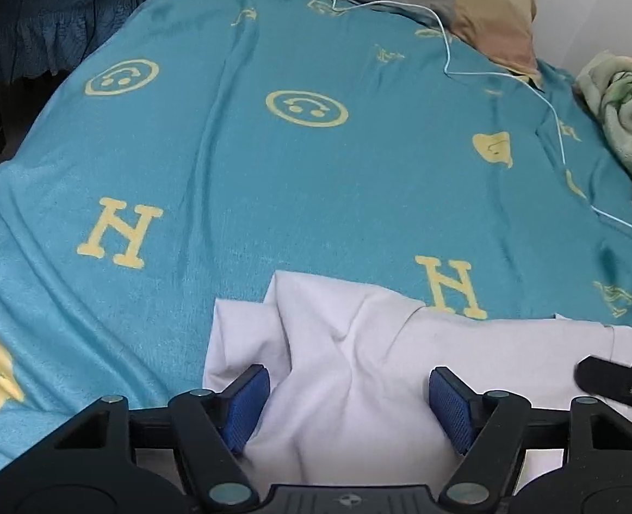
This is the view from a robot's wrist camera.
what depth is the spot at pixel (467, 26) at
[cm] Looks like 70.0 centimeters.
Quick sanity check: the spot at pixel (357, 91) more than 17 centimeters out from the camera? Yes.
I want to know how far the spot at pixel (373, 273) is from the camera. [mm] Depth: 240 millimeters.
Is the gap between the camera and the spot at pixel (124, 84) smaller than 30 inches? Yes.
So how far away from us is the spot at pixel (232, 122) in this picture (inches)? I'd say 12.2 inches.
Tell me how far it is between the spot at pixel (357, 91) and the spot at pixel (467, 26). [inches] Approximately 19.7 inches.
